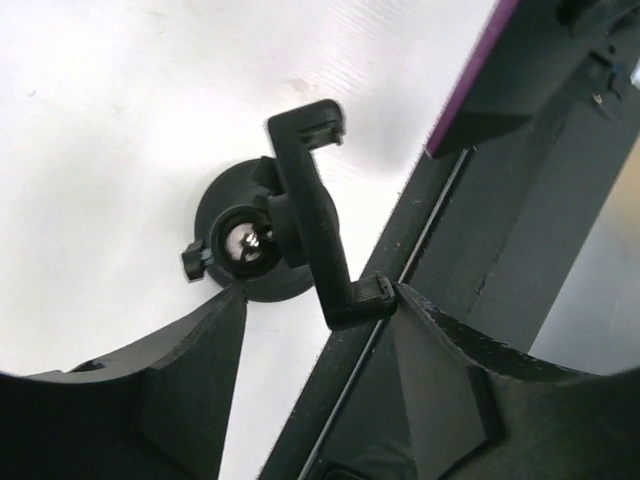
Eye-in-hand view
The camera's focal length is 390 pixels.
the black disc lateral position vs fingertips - 0.065 m to the left
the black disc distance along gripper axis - 0.141 m
